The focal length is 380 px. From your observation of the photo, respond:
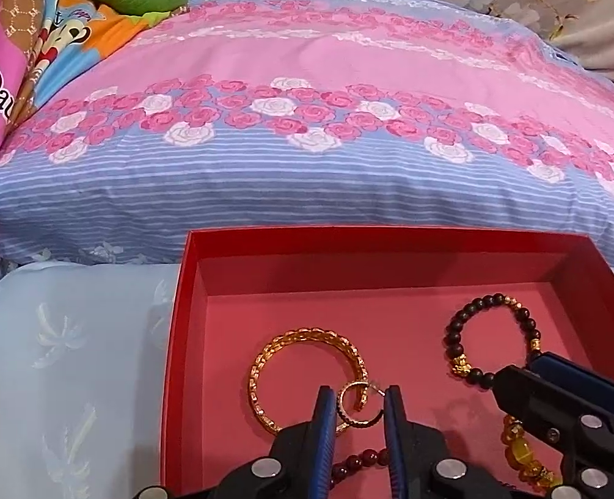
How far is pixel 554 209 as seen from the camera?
0.250 m

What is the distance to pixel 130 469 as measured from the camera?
137 mm

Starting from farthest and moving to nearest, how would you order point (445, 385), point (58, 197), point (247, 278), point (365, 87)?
point (365, 87) → point (58, 197) → point (247, 278) → point (445, 385)

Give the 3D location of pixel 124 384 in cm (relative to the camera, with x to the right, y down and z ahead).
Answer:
(-9.5, 6.5, 16.7)

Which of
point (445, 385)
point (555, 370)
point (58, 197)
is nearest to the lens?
point (555, 370)

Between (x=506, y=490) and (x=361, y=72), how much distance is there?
399mm

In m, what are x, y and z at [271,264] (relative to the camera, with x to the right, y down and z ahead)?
(-0.018, 0.008, 0.191)

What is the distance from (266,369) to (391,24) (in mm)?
652

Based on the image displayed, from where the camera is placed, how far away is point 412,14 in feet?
2.245

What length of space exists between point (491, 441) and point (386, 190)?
0.547ft

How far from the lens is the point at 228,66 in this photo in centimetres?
36.3

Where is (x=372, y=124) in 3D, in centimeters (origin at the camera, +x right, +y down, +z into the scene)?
(5.0, -10.2, 28.9)

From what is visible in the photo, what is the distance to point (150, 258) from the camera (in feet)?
0.840

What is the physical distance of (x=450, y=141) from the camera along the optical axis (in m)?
0.284

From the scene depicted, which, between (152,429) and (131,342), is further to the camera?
(131,342)

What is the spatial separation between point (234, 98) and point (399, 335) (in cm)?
23.9

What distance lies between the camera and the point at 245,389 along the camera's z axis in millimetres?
168

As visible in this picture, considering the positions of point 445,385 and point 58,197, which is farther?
point 58,197

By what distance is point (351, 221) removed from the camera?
0.252m

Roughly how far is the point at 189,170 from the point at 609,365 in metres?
0.293

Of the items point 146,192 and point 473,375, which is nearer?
point 473,375

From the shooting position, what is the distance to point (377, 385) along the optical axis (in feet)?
0.562

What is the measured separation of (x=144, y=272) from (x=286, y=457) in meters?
0.173
